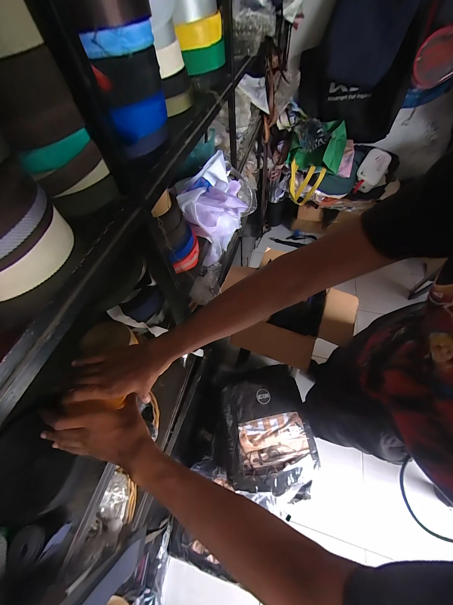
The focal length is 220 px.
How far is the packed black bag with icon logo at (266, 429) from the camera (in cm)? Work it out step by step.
Endpoints: (276, 364), (276, 494)
Real span ~ 45.0 cm
Apparent span = 494 - 364 = 130 px
Depth = focal length * real span / apparent span = 220 * 45.0 / 130 = 76.2 cm
